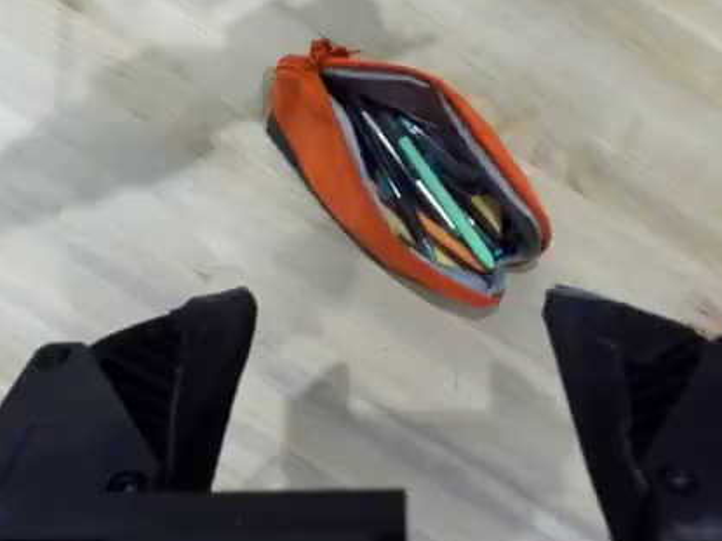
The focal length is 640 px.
Along its longest axis, how long is the bag? Roughly is fine.

approx. 20 centimeters

